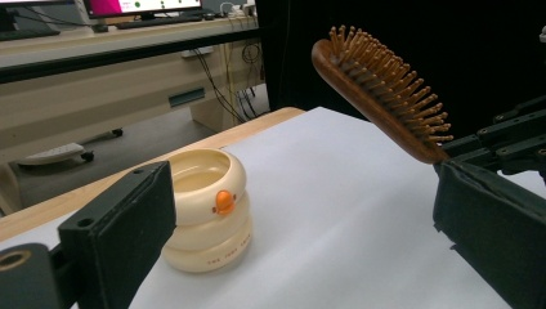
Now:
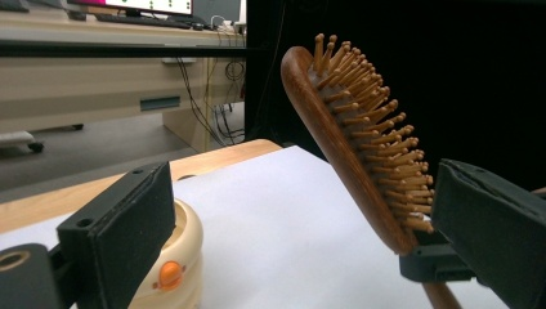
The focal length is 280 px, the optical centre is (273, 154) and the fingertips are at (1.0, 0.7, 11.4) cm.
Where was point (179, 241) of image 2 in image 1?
[226, 177]
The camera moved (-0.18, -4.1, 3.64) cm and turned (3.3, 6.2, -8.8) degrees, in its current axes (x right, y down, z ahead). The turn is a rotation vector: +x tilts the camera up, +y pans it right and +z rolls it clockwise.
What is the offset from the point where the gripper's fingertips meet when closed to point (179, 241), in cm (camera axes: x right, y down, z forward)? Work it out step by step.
Match in image 1: (226, 177)
Lens distortion: small
With the camera's turn undone = (226, 177) rotated by (-3.3, -6.2, 8.8) degrees = (190, 184)
Disparity in y = 184 - 241 = -57 px
Pixels from centre = 184 - 154 = 30 px
Depth = (focal length * move down - pixels from centre * move ahead) / disparity = (280 * (-4.1) - 30 * 3.64) / (-57) = (-1148 - 109.2) / (-57) = -1257.2 / (-57) = 22.1 cm
Right of the camera = (x - centre x) * depth / focal length = (179 - 273) * 22.1 / 280 = -7.4 cm
Down from the camera = (y - centre y) * depth / focal length = (241 - 154) * 22.1 / 280 = 6.9 cm
From the fingertips = (right, down, depth) - fingertips = (-7.4, 6.9, 22.1) - (1.0, 0.7, 11.4) = (-8.4, 6.2, 10.7) cm
Would closing now pinch that exact spot? no
